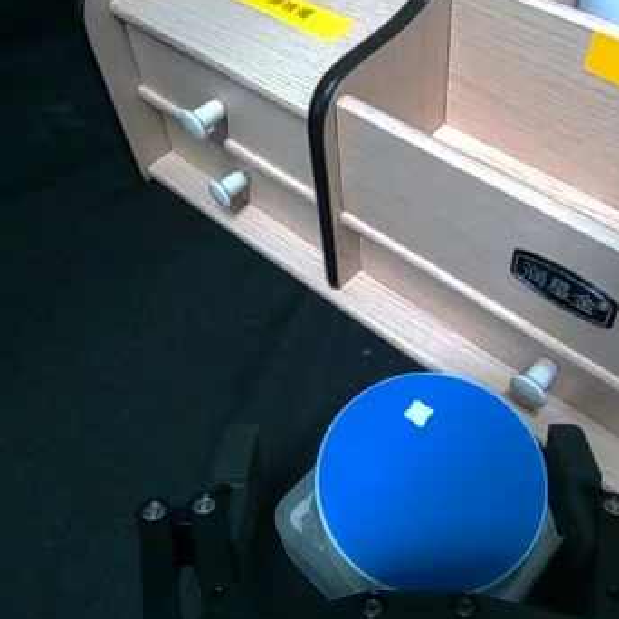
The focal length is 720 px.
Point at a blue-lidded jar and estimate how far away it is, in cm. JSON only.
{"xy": [429, 491], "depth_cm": 16.1}
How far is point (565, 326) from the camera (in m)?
0.192
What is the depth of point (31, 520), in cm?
21.5
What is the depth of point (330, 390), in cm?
24.0
